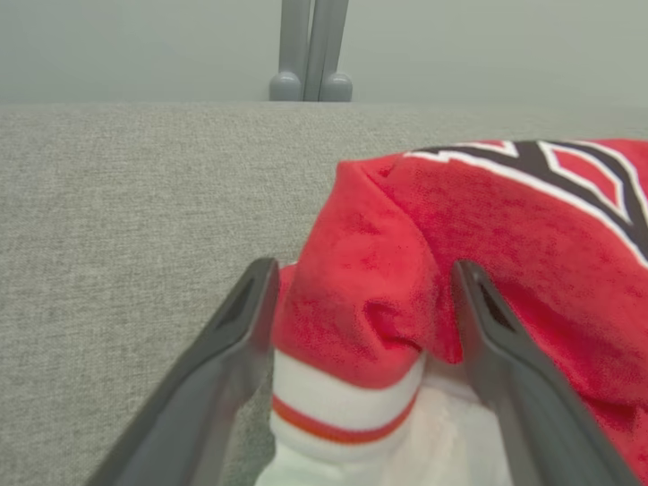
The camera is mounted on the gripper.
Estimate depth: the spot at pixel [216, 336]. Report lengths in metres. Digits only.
0.081
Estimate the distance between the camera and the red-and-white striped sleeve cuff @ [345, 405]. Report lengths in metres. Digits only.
0.080
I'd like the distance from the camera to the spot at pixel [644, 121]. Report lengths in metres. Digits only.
0.329
